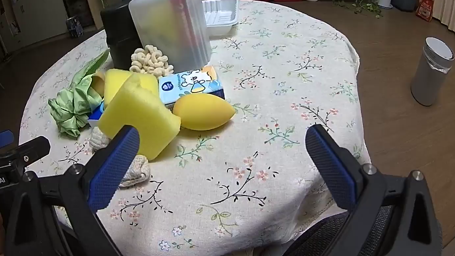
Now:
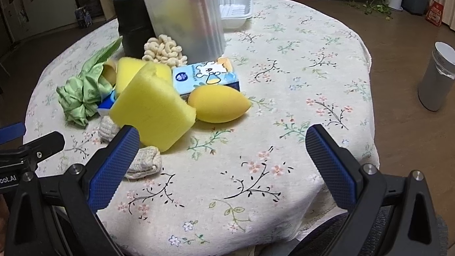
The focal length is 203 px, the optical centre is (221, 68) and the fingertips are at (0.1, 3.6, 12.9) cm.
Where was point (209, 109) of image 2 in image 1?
[193, 118]
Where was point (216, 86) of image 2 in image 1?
[200, 94]
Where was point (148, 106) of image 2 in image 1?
[133, 117]
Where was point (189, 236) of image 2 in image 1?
[178, 240]
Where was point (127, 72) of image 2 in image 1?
[113, 84]
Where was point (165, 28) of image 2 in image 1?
[151, 39]
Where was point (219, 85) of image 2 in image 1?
[204, 93]
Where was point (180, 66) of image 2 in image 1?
[166, 76]
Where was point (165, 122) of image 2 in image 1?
[151, 132]
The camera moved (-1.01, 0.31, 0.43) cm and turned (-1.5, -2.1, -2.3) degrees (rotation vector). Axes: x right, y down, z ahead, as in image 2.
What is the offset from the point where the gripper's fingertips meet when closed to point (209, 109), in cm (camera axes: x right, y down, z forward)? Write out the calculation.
In image 1: (193, 118)
Lens distortion: small
Without the rotation = (193, 118) rotated by (1.5, 2.1, 2.3) degrees = (199, 111)
Parallax in x = 199 - 209 = -10 px
Pixels from centre = 199 - 221 = -22 px
Depth = (focal length * move right - pixels from centre * move ahead) / parallax = (203 * (-1.01) - (-22) * 0.43) / (-10) = (-205.03 - (-9.46)) / (-10) = -195.57 / (-10) = 19.6 cm
Right of the camera = (x - centre x) * depth / focal length = (209 - 221) * 19.6 / 203 = -1.2 cm
Down from the camera = (y - centre y) * depth / focal length = (109 - 68) * 19.6 / 203 = 4.0 cm
Offset = (right, down, depth) - fingertips = (-1.2, 4.0, 19.6) - (0.1, 3.6, 12.9) = (-1.3, 0.4, 6.7) cm
Between the fingers? no
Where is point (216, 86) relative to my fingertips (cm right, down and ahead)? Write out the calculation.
In image 1: (200, 94)
Lens distortion: small
Without the rotation = (200, 94) rotated by (1.5, 2.1, 2.3) degrees = (207, 88)
Parallax in x = 207 - 216 = -9 px, too small to triangulate
Depth: about 20.2 cm
Right of the camera = (x - centre x) * depth / focal length = (216 - 221) * 20.2 / 203 = -0.5 cm
Down from the camera = (y - centre y) * depth / focal length = (86 - 68) * 20.2 / 203 = 1.8 cm
Offset = (right, down, depth) - fingertips = (-0.5, 1.8, 20.2) - (0.1, 3.6, 12.9) = (-0.6, -1.8, 7.3) cm
Between the fingers? no
